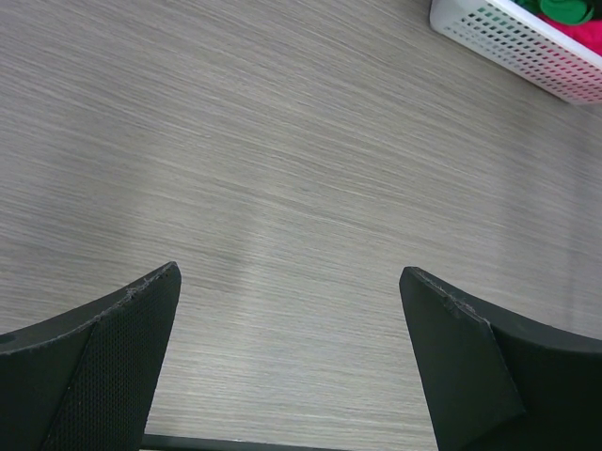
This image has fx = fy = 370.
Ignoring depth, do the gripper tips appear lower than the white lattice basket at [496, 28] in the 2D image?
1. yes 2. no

1.

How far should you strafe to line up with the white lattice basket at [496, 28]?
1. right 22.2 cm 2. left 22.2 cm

1.

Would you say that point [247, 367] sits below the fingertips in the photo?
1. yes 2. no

1.

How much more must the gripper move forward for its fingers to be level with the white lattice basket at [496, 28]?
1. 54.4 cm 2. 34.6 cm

2.

